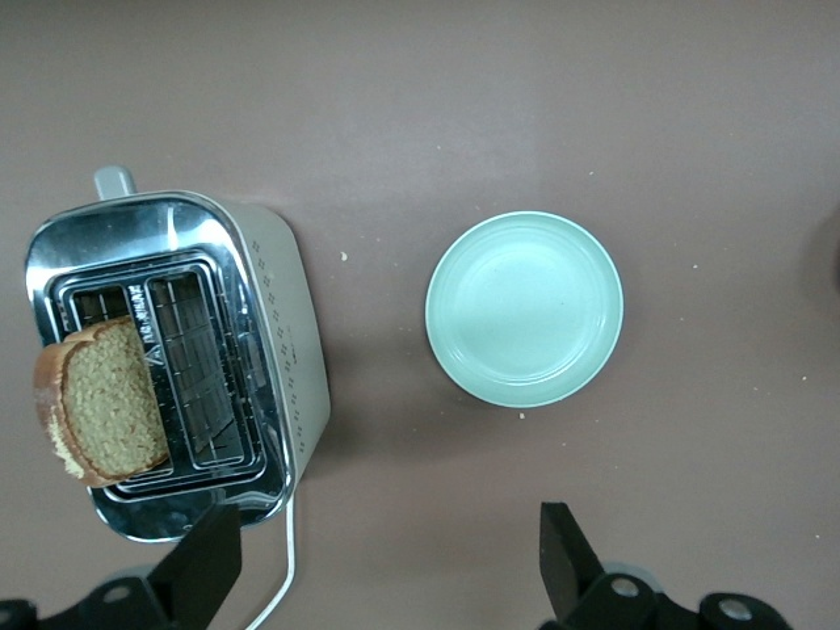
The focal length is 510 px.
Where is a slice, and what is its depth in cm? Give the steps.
Location: (95, 393)
Edges: (77, 332), (117, 482)
Span in pixels = sqrt((117 - 77)^2 + (482 - 332)^2) = 155 px
Actual span: about 10.2 cm
Depth = focal length * actual span / span in pixels = 510 * 10.2 / 155 = 33.6 cm
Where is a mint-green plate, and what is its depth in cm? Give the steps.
Location: (523, 301)
Edges: (453, 380), (594, 239)
Span in pixels = sqrt((594 - 453)^2 + (380 - 239)^2) = 199 px
Actual span: about 19.9 cm
Depth = focal length * actual span / span in pixels = 510 * 19.9 / 199 = 51.0 cm
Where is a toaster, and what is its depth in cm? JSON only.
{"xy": [205, 274], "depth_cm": 34.1}
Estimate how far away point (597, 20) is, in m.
0.491
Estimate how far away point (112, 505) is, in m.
0.363
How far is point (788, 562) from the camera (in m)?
0.589
